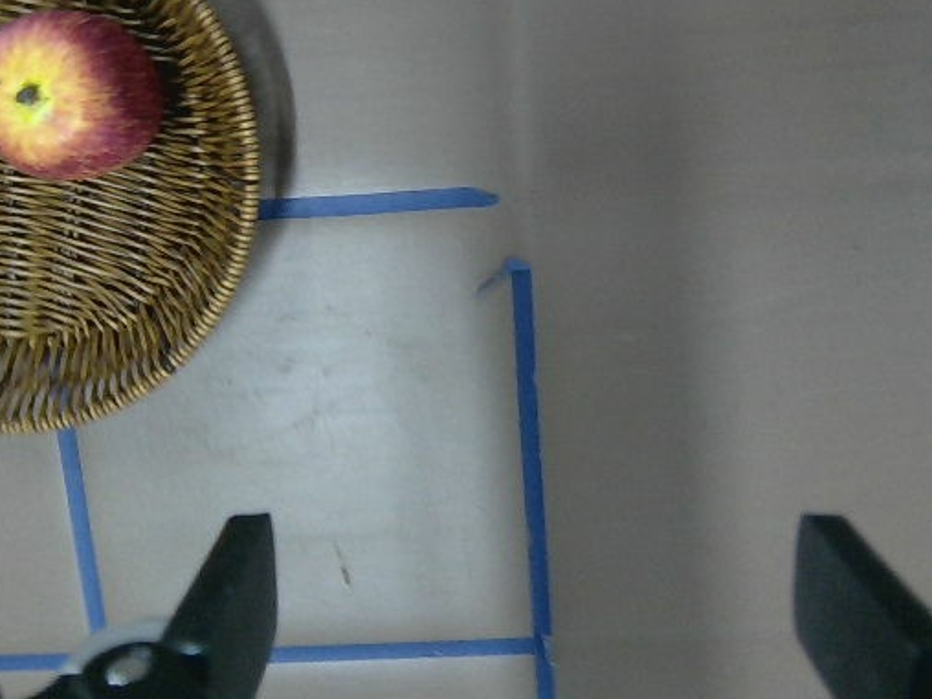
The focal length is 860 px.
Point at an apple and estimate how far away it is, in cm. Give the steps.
Pixel: (68, 88)
Edge pixels: (64, 9), (76, 179)
Size in the image = √((76 - 64)² + (179 - 9)²) = 170 px
True size ≈ 7.0 cm
Depth = focal length × true size / size in the image = 860 × 7.0 / 170 = 35.4 cm
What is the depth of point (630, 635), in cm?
45.5
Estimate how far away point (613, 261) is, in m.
0.415
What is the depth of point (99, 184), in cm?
40.9
